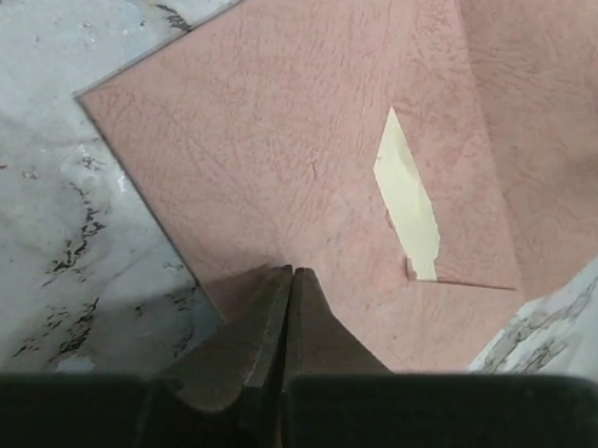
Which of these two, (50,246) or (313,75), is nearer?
(50,246)

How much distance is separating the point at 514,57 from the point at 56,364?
0.502 ft

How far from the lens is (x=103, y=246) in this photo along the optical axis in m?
0.122

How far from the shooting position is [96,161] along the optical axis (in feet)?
0.382

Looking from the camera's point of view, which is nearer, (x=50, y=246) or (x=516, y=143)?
(x=50, y=246)

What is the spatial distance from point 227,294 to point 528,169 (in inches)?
4.59

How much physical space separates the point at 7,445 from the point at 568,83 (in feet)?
0.602

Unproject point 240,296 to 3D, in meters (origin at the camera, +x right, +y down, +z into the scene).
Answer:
(-0.015, 0.019, 0.147)

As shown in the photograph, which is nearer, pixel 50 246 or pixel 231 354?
pixel 231 354

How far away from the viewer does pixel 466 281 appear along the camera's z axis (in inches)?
8.11

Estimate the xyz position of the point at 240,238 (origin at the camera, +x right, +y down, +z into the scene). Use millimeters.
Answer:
(-15, 4, 142)

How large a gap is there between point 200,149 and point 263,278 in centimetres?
4.0

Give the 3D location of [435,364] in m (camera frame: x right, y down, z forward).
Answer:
(0.051, 0.052, 0.208)

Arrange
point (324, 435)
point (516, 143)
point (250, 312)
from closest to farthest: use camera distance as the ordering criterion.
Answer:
point (324, 435), point (250, 312), point (516, 143)

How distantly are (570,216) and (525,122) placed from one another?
4.4 cm

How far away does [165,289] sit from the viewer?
0.134 metres

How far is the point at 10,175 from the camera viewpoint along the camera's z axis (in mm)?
107

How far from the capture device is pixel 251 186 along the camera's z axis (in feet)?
0.459

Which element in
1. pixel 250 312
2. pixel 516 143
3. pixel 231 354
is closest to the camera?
pixel 231 354

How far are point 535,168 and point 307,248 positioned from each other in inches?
3.63

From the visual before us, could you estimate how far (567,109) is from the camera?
0.587 feet

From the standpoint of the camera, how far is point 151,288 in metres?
0.132

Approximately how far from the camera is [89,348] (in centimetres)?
12.6
